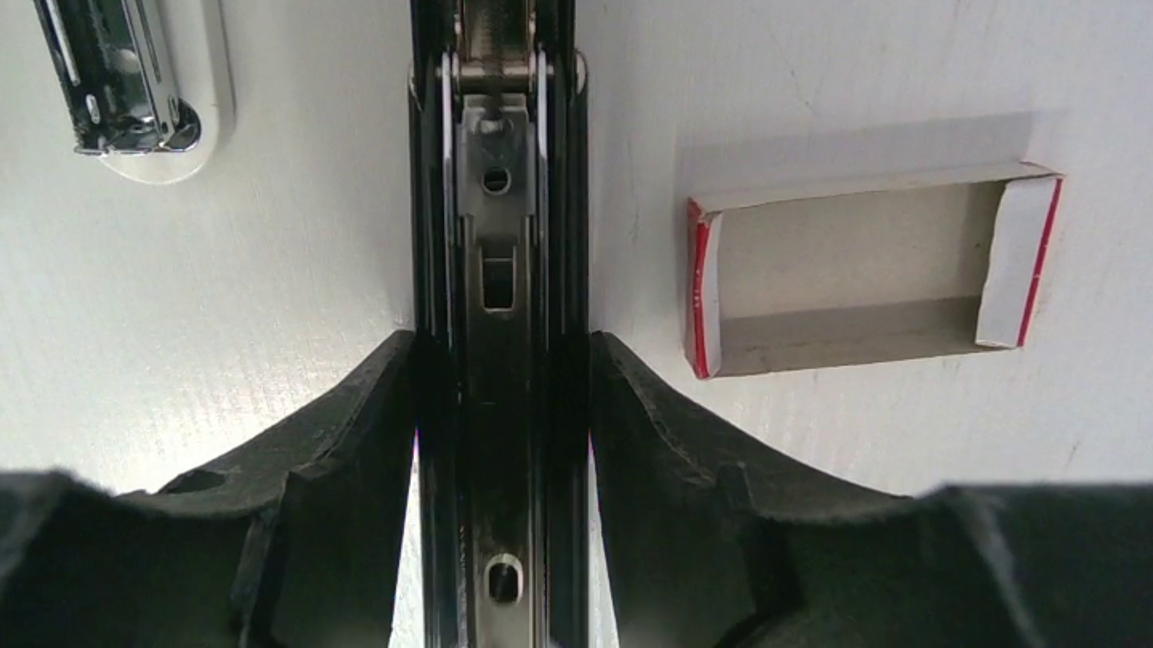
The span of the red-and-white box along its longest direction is 6.9 cm.
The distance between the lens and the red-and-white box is 14.3 cm.
